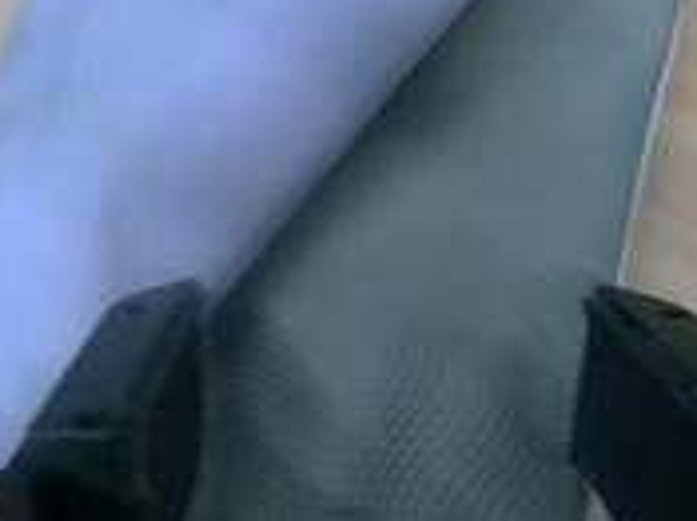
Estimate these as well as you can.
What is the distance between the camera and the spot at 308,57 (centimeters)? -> 9.8 centimeters.
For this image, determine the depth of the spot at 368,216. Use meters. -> 0.117 meters.
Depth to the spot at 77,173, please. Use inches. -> 3.7 inches.
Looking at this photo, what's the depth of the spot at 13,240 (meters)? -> 0.092 meters.
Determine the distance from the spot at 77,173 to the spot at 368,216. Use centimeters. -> 4.0 centimeters.
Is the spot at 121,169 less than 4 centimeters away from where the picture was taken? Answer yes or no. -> No.
